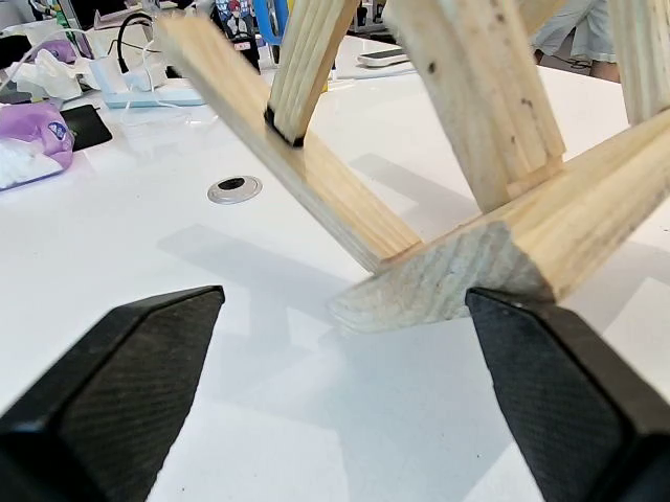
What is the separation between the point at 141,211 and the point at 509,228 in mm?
363

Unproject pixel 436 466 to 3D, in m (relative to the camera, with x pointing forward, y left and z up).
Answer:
(0.148, -0.044, -0.090)

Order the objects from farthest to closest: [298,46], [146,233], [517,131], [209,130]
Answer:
[209,130], [146,233], [298,46], [517,131]

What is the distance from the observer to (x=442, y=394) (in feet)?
0.555

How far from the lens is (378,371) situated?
0.181 m

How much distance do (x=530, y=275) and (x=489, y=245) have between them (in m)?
0.013

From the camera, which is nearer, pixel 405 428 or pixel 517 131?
pixel 517 131

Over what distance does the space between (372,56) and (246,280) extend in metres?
0.717

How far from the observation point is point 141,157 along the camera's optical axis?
0.444 metres

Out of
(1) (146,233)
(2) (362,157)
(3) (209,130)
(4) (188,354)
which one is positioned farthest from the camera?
(3) (209,130)

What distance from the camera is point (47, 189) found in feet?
1.284

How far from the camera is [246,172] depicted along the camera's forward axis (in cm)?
38.6

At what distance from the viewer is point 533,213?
0.290 ft

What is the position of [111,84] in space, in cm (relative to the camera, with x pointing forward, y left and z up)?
(59.8, 43.6, 36.0)

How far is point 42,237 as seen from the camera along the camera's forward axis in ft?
1.026

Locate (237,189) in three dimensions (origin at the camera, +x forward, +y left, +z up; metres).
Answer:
(0.351, 0.116, 0.094)

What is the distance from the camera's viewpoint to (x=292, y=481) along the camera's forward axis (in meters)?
0.149

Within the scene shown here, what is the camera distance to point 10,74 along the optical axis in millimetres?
644

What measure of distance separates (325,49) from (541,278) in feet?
0.385

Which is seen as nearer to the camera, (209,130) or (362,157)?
(362,157)

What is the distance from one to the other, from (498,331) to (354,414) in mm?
113

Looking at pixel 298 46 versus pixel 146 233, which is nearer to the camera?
pixel 298 46

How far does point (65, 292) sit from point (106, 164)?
0.866ft
